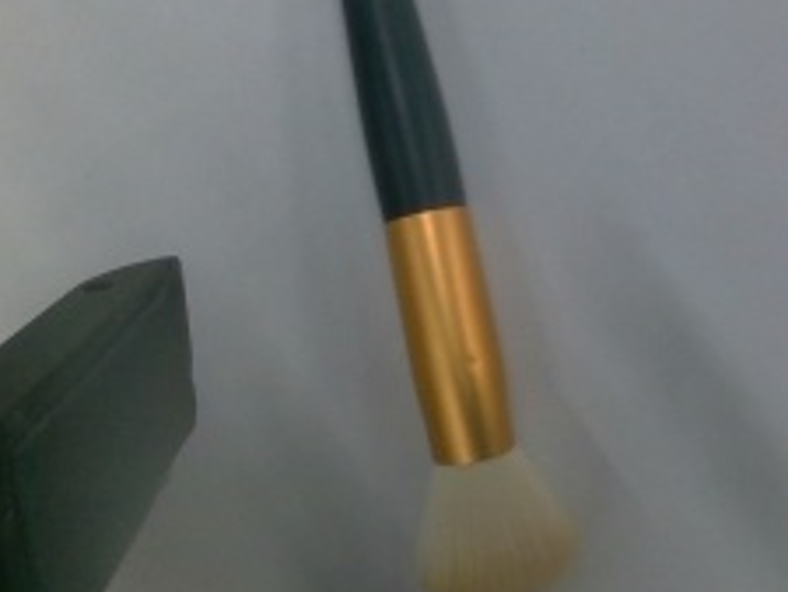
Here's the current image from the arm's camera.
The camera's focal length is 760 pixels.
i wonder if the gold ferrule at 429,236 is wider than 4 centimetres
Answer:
nope
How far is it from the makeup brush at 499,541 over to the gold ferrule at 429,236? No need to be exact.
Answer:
7 centimetres
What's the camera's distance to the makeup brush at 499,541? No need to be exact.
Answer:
16 centimetres
